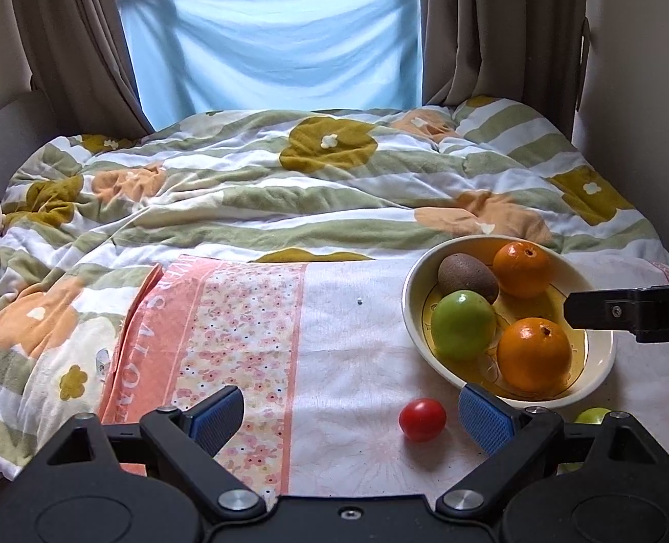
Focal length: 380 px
1. Next: the spot at (363, 435) or the spot at (421, 291), which is closer to the camera?
The spot at (363, 435)
2. Estimate how far from the lens the spot at (198, 84) is.
54.2 inches
3. How far is the spot at (347, 125) beyond the spot at (383, 245) as seen from the camera?
11.2 inches
4. Of the spot at (449, 478) and the spot at (369, 339), is the latter farther from the camera? Write 1 for yes and 0 for no.
1
5. Give me the direct distance from the spot at (347, 125) to the spot at (198, 84).
31.9 inches
6. Roughly how far is the spot at (383, 245) from the spot at (363, 435) in the actual scene?
18.8 inches
7. Estimate, in the real 3D scene, the distance from the spot at (369, 339) to the spot at (449, 478).
5.5 inches
